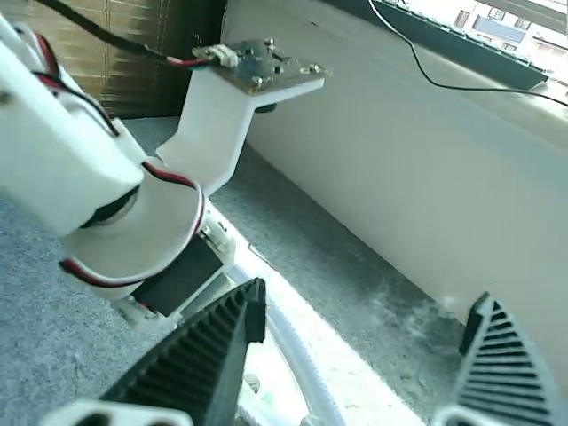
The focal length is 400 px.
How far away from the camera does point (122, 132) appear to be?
5.06 inches

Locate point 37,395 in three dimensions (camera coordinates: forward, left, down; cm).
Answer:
(31.0, 19.9, 14.1)

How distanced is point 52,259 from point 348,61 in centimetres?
43.0

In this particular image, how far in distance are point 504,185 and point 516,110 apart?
0.084 metres

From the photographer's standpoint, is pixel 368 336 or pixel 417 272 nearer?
pixel 368 336

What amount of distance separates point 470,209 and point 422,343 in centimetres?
16.7

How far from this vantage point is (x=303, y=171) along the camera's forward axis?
25.84 inches

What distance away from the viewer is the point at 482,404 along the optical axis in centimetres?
7.9

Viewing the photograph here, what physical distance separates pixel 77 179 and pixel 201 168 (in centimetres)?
5.5

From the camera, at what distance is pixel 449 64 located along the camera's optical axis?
41.7 centimetres

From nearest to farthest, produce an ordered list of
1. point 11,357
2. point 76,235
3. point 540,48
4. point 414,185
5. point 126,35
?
point 76,235, point 11,357, point 414,185, point 126,35, point 540,48

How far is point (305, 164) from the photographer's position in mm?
647

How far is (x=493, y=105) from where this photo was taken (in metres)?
0.402

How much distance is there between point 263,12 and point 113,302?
1.993 ft

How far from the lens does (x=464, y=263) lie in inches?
19.37

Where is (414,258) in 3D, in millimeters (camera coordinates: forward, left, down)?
(541, -163, 61)

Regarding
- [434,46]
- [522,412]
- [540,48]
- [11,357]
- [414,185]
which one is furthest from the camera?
[540,48]

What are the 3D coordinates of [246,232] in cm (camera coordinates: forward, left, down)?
(54.1, 6.4, 2.5)

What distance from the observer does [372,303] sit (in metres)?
0.497

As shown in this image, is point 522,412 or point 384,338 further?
point 384,338

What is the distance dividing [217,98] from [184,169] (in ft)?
0.104

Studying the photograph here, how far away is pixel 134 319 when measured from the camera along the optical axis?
0.470ft
